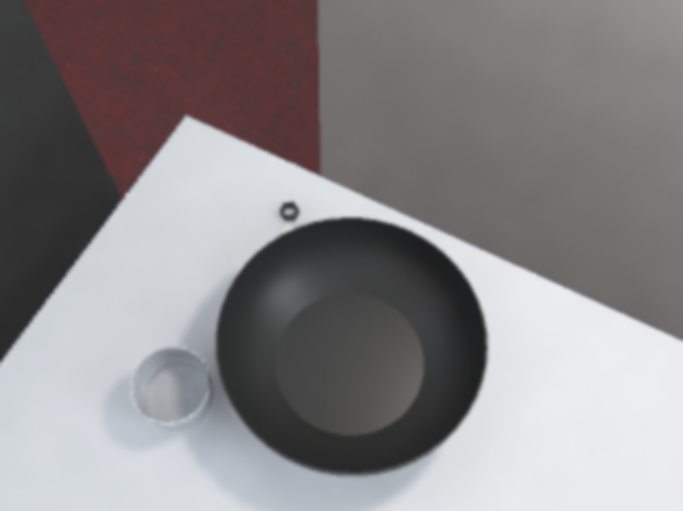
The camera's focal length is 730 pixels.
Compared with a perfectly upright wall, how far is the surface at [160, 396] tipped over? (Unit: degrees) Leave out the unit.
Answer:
89
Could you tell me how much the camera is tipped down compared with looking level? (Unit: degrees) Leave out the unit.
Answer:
63
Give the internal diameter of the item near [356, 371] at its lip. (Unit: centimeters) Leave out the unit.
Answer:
23.8
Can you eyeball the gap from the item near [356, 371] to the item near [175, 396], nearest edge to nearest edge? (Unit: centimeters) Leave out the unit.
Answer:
1.3
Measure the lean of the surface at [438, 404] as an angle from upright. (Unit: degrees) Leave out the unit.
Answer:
48
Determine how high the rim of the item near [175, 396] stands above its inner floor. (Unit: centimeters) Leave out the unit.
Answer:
4.2
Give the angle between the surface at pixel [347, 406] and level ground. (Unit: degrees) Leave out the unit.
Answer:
0
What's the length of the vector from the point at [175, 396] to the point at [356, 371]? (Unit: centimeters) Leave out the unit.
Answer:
17.4
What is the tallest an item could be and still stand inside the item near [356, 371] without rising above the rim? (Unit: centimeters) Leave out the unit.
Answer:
7.1
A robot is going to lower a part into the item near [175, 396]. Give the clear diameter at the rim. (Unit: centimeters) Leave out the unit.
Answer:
6.9
